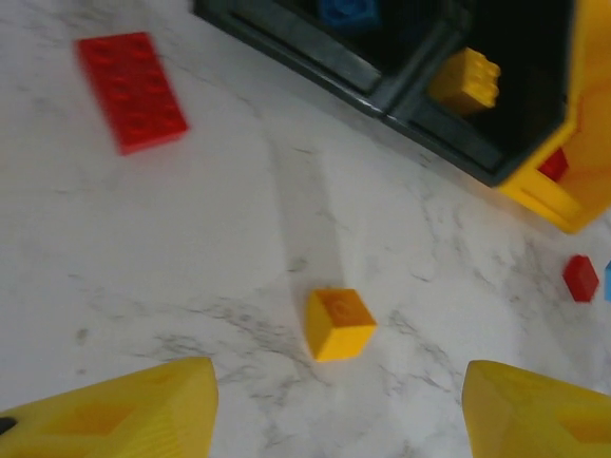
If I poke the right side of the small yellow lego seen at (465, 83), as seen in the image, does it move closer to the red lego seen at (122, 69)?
yes
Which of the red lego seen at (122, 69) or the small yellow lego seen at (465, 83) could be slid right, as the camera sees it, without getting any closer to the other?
the small yellow lego
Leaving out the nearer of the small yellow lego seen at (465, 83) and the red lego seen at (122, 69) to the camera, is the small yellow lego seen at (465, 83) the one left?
yes
